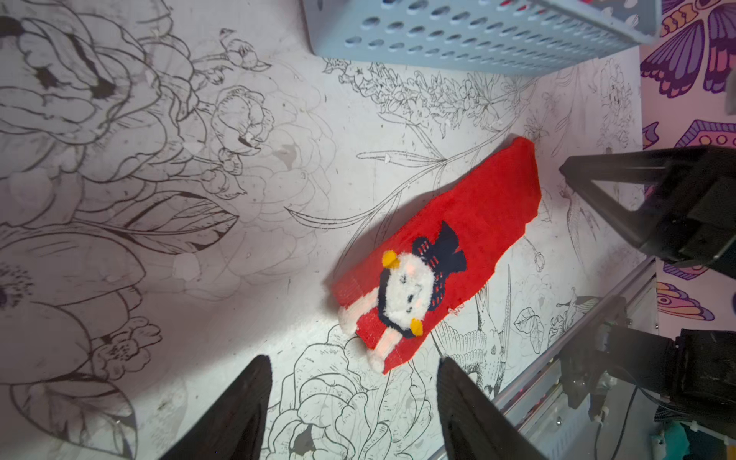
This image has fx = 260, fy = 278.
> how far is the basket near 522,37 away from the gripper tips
Estimated at 20.5 centimetres.
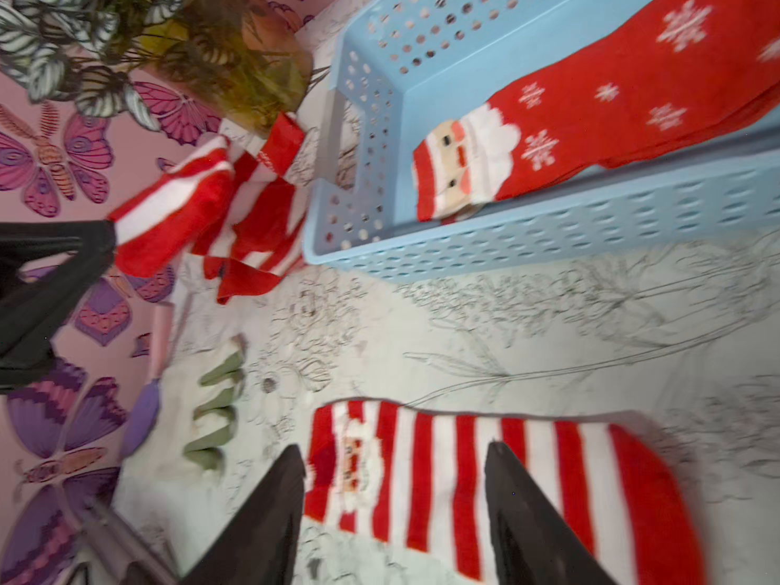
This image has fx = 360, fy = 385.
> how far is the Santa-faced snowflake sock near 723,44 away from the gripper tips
Estimated at 23.3 centimetres.
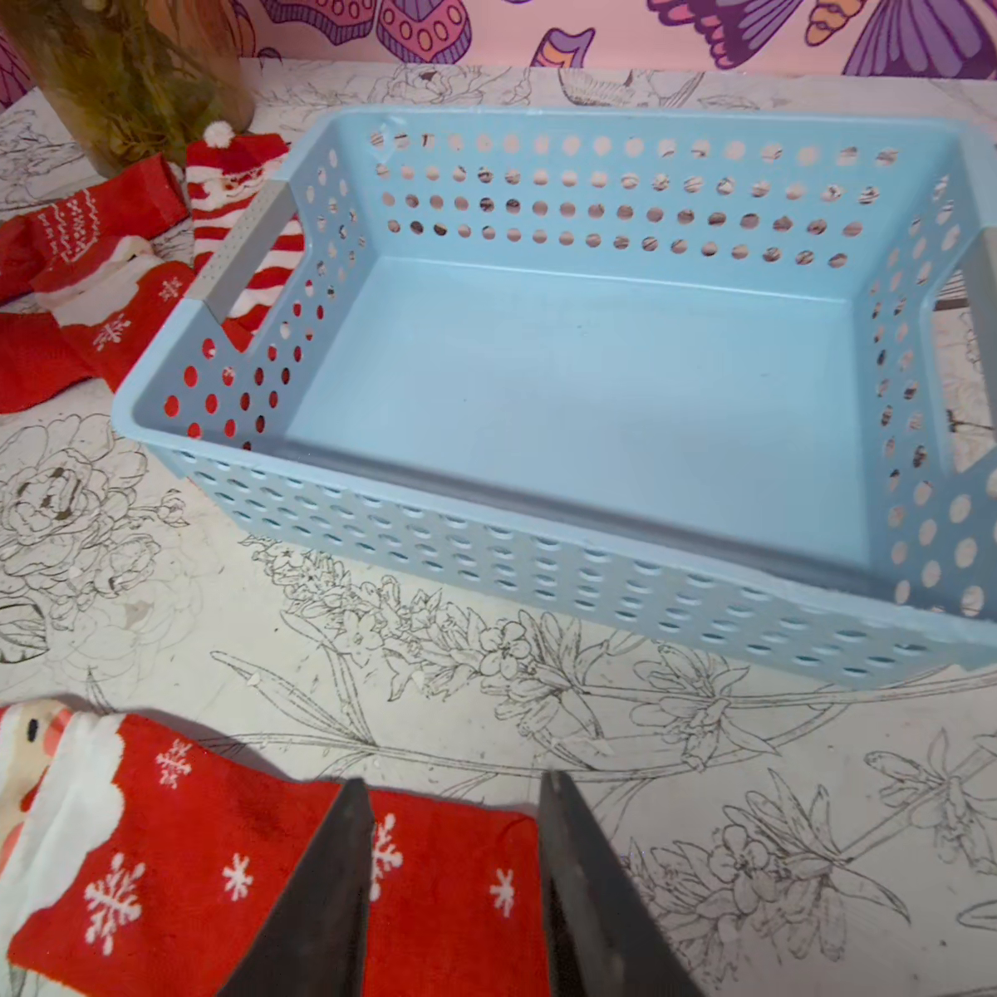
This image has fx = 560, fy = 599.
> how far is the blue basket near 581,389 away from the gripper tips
Estimated at 22.2 centimetres.
